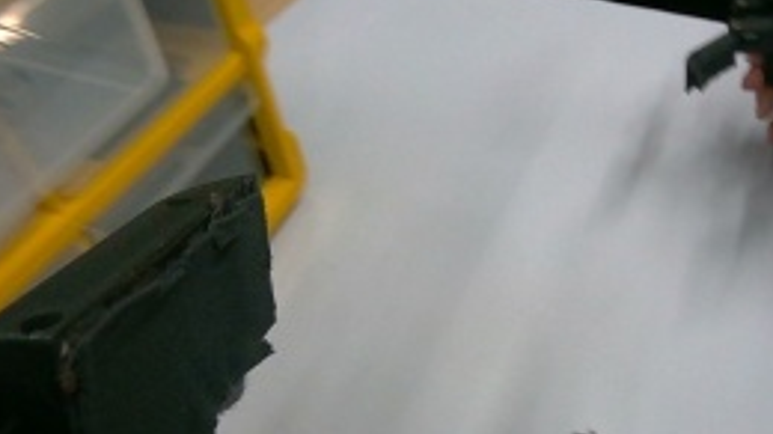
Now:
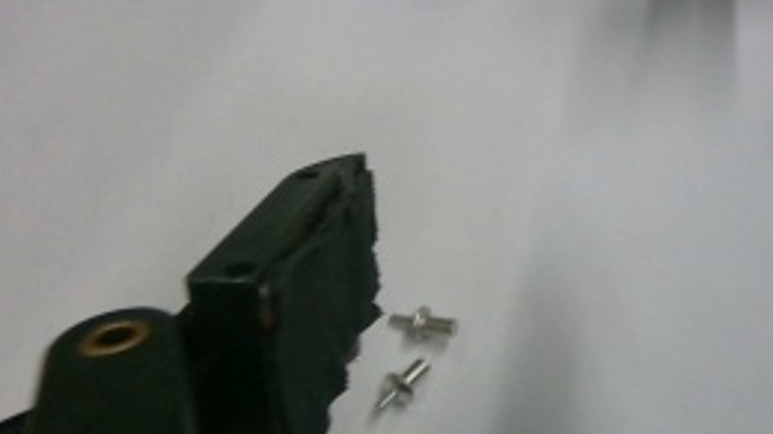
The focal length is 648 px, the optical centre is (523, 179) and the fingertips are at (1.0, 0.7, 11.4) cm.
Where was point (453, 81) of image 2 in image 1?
[610, 285]
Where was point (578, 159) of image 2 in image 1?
[686, 342]
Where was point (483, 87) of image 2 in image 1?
[628, 289]
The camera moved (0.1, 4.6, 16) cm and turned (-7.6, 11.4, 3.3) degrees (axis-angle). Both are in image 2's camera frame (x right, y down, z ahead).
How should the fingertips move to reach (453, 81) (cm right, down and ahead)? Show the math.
Same point in image 1: (610, 285)
Lens distortion: small
Without the rotation = (610, 285) rotated by (7.6, -11.4, -3.3) degrees = (483, 196)
Parallax in y = 196 - 81 = 115 px
Pixels from centre = 196 - 179 = 17 px
Depth = (focal length * move down - pixels from centre * move ahead) / parallax = (648 * 4.6 - 17 * 16) / 115 = (2980.8 - 272) / 115 = 2708.8 / 115 = 23.6 cm
Right of the camera = (x - centre x) * depth / focal length = (453 - 523) * 23.6 / 648 = -2.5 cm
Down from the camera = (y - centre y) * depth / focal length = (81 - 179) * 23.6 / 648 = -3.6 cm
From the fingertips = (right, down, depth) - fingertips = (-2.5, -3.6, 23.6) - (1.0, 0.7, 11.4) = (-3.5, -4.3, 12.2) cm
Between the fingers? no
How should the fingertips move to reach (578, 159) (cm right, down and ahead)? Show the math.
Same point in image 1: (686, 342)
Lens distortion: small
Without the rotation = (686, 342) rotated by (7.6, -11.4, -3.3) degrees = (558, 244)
Parallax in y = 244 - 159 = 85 px
Pixels from centre = 244 - 179 = 65 px
Depth = (focal length * move down - pixels from centre * move ahead) / parallax = (648 * 4.6 - 65 * 16) / 85 = (2980.8 - 1040) / 85 = 1940.8 / 85 = 22.8 cm
Right of the camera = (x - centre x) * depth / focal length = (578 - 523) * 22.8 / 648 = 1.9 cm
Down from the camera = (y - centre y) * depth / focal length = (159 - 179) * 22.8 / 648 = -0.7 cm
From the fingertips = (right, down, depth) - fingertips = (1.9, -0.7, 22.8) - (1.0, 0.7, 11.4) = (0.9, -1.4, 11.4) cm
Between the fingers? no
